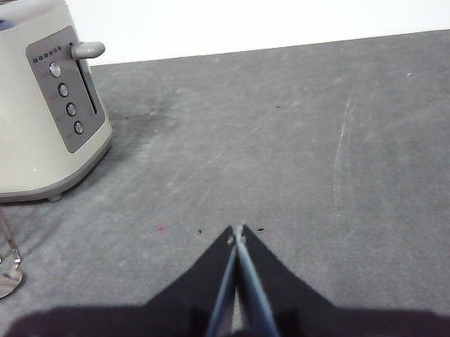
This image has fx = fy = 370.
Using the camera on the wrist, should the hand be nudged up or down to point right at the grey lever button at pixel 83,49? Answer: up
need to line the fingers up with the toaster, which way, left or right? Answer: left
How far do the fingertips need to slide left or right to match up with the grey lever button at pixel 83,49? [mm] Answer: left 154
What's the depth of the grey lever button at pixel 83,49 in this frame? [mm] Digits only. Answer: 374
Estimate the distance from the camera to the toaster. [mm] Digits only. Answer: 348
